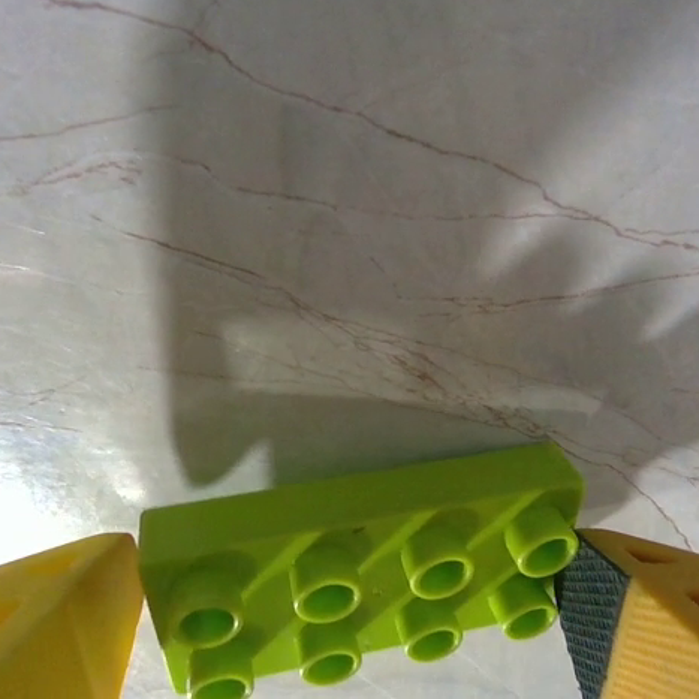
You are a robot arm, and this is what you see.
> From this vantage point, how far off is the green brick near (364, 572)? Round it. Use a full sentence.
The distance between the lens and the green brick near (364, 572) is 0.08 m.
